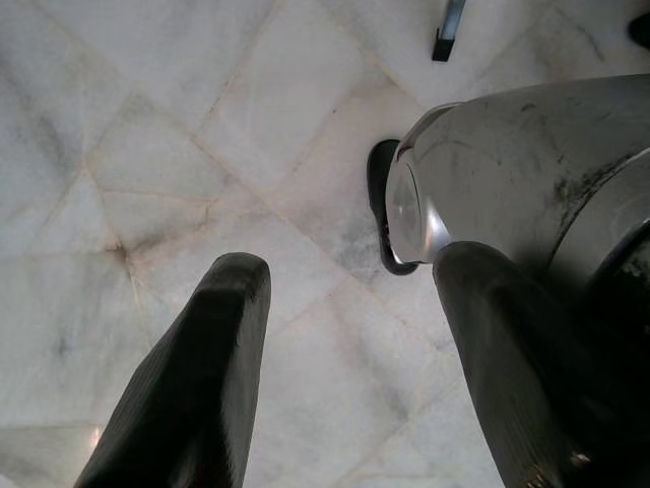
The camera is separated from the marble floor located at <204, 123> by 0.585 meters.
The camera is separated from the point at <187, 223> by 0.621 meters.
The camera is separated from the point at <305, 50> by 0.556 meters.
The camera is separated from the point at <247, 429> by 0.072 meters.
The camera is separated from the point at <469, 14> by 0.532 meters.
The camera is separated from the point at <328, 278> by 0.629 meters.
